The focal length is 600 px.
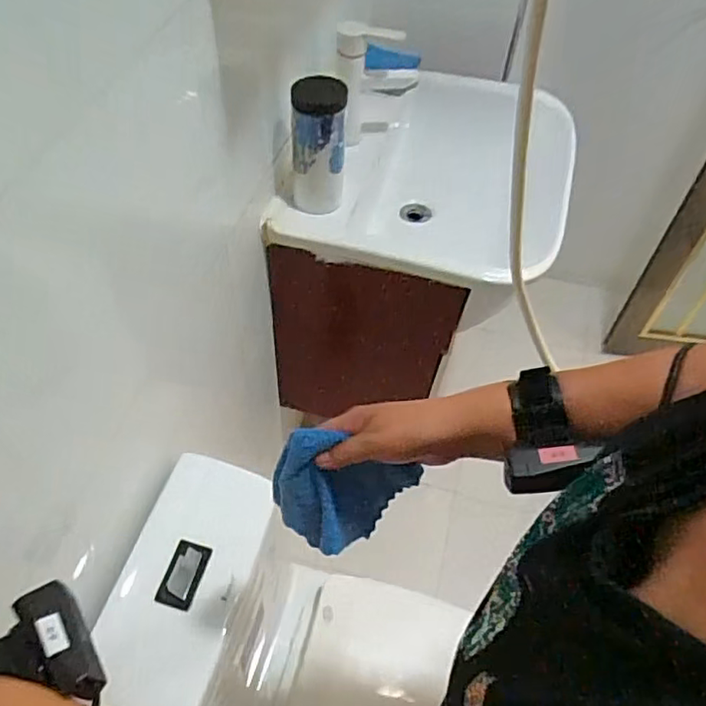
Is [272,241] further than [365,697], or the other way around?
[272,241]

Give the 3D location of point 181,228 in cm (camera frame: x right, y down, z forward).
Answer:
(-32.6, -22.5, 114.7)

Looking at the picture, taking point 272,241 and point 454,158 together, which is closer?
point 272,241

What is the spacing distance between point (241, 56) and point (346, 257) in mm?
414

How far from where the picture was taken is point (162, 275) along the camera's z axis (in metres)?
1.225

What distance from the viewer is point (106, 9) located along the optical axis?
32.56 inches

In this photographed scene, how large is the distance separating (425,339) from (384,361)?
0.353 ft

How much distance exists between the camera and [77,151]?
104.8 cm

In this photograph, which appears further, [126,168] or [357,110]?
[357,110]

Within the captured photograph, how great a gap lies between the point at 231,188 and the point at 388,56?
42.6cm

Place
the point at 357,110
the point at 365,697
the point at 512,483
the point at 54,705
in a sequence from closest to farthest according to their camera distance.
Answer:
1. the point at 54,705
2. the point at 512,483
3. the point at 365,697
4. the point at 357,110

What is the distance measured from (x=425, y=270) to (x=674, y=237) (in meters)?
1.115

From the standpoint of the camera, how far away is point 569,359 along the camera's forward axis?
7.840ft

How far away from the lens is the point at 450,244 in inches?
55.79

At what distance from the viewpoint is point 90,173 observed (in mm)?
1069

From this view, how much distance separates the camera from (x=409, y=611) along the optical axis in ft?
3.073

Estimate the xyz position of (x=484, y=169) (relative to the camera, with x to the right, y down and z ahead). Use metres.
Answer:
(0.265, -0.369, 1.358)

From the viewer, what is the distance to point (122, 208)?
112.8 cm

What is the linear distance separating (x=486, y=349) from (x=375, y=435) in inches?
29.64

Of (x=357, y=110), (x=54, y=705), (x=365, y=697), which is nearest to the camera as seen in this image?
(x=54, y=705)

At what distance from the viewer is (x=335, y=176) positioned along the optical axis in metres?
1.048

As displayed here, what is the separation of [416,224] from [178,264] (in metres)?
0.518

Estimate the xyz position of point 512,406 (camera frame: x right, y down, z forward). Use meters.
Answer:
(0.116, 0.043, 0.458)
